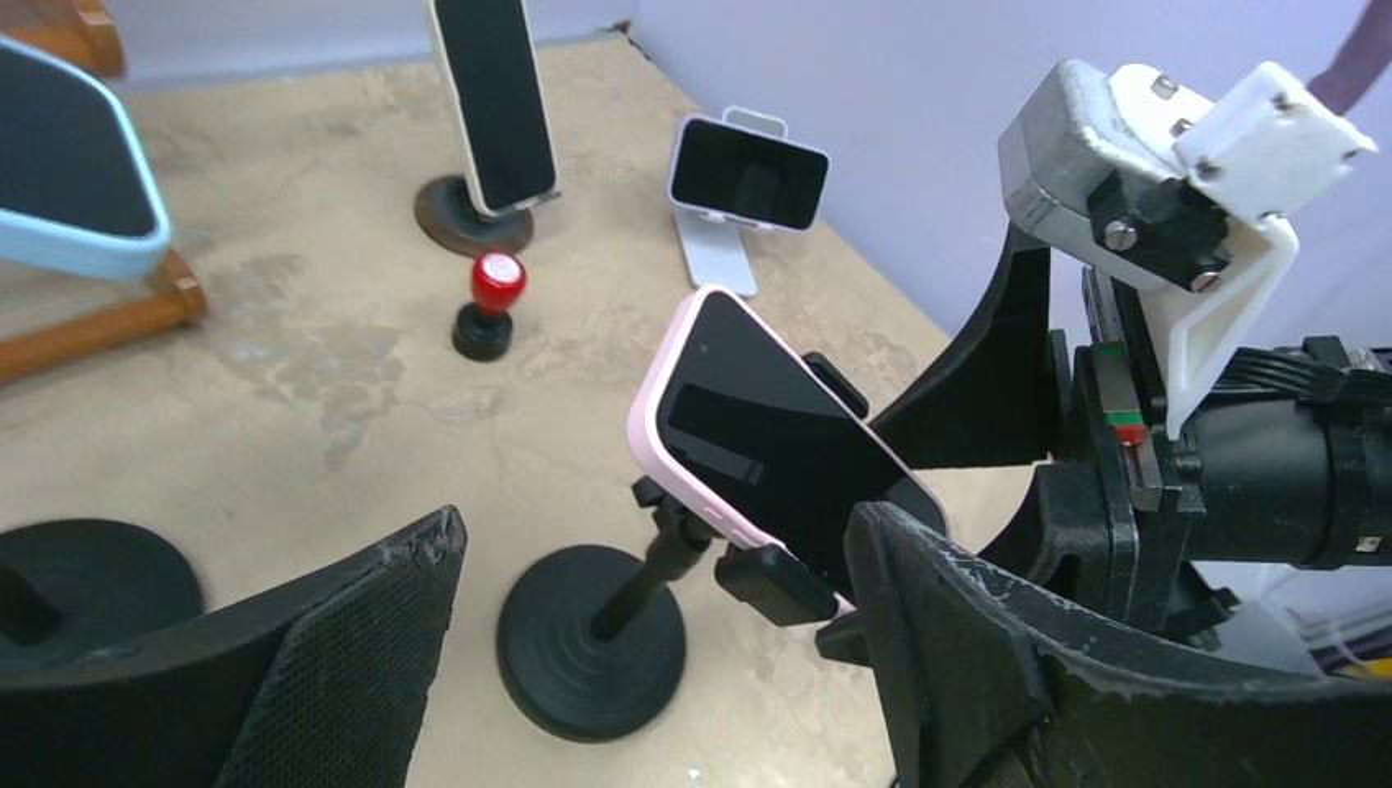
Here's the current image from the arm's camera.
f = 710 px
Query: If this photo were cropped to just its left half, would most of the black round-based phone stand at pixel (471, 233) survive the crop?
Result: Yes
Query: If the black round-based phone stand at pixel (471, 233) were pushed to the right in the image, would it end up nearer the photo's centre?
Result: Yes
